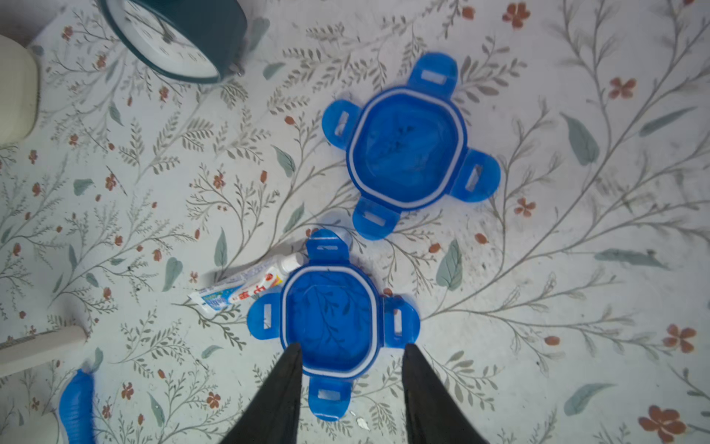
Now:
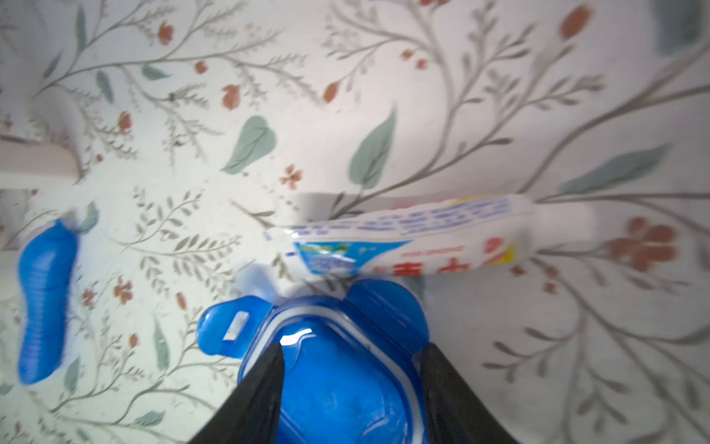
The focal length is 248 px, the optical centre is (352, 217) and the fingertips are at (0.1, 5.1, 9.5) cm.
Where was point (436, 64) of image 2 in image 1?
[230, 206]
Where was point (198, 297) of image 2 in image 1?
[169, 365]
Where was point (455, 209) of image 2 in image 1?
[260, 265]
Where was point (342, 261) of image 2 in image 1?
[220, 299]
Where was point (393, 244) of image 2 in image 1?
[239, 286]
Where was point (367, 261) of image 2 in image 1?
[229, 296]
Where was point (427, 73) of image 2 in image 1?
[228, 211]
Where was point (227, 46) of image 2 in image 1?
[149, 233]
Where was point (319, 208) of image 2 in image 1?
[209, 282]
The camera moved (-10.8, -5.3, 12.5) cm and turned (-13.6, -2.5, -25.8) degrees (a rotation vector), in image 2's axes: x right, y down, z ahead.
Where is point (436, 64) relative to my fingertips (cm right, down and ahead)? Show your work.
Match in image 1: (230, 206)
Lens distortion: small
Corrected for the turn = (230, 206) rotated by (13.6, 2.5, 25.8) degrees = (266, 95)
Shift in x = 266 - 436 = -170 px
Pixels from centre = 266 - 352 = -86 px
Depth = (focal length * move right - pixels from centre * move ahead) / shift = (248 * (-10.8) - (-86) * 12.5) / (-170) = (-2678.4 - (-1075)) / (-170) = -1603.4 / (-170) = 9.4 cm
Right of the camera: about 3.2 cm
Down from the camera: about -5.4 cm
Offset = (right, down, depth) - fingertips = (3.2, -5.4, 9.4) - (0.1, 5.1, 9.5) = (3.1, -10.5, -0.1) cm
If I closed now, would that point be between the fingertips? no
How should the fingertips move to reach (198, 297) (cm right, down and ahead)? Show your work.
Match in image 1: (169, 365)
Lens distortion: small, but non-square pixels can throw off triangulation
Estimated depth: about 13.5 cm
Right of the camera: about -8.4 cm
Down from the camera: about 4.1 cm
Offset = (right, down, depth) - fingertips = (-8.4, 4.1, 13.5) - (0.1, 5.1, 9.5) = (-8.5, -1.0, 4.0) cm
If I closed now, would that point be between the fingertips? no
